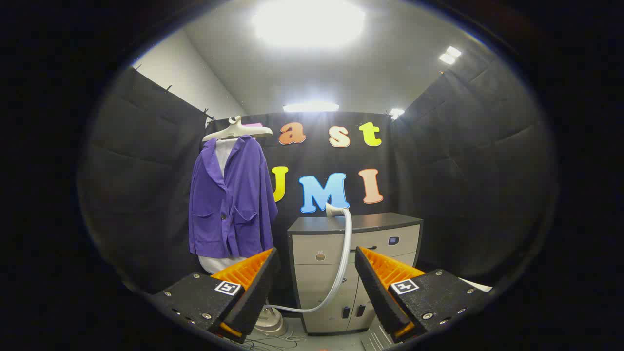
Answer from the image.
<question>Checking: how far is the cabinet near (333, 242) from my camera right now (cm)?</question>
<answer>51.8</answer>
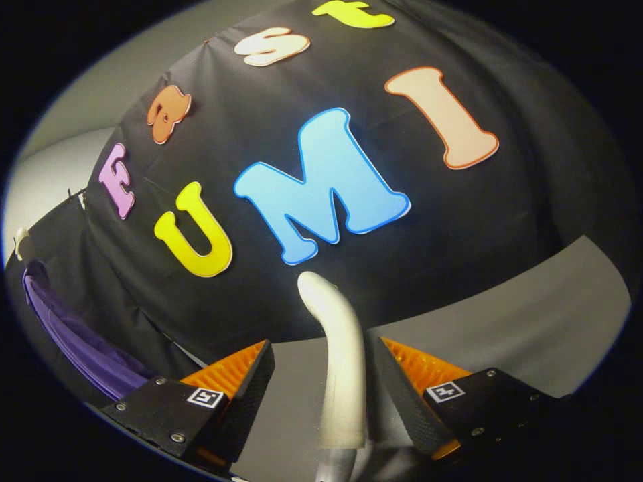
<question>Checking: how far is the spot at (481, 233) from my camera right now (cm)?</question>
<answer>41.0</answer>
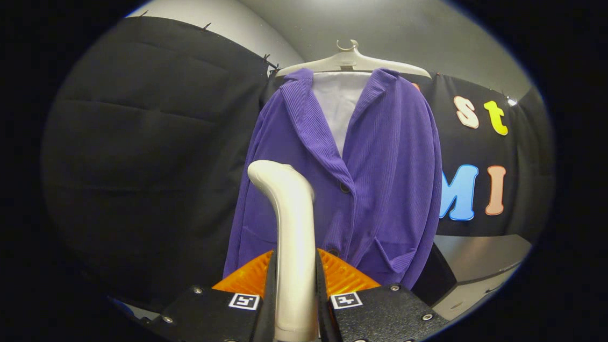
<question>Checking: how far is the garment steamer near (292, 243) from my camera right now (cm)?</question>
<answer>11.5</answer>
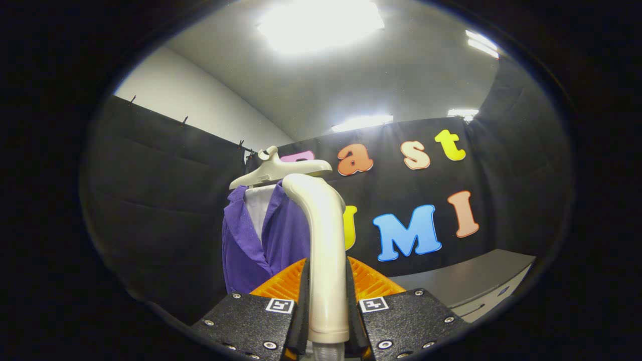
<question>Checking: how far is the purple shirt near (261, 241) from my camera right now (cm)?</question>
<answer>37.7</answer>
